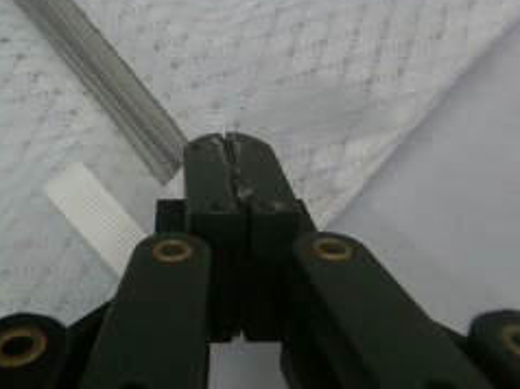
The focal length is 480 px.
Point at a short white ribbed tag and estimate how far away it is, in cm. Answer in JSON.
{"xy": [90, 217], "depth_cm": 9.8}
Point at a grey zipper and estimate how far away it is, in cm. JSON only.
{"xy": [81, 53], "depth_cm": 13.1}
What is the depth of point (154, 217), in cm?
9.9
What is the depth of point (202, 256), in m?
0.07
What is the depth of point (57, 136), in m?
0.11
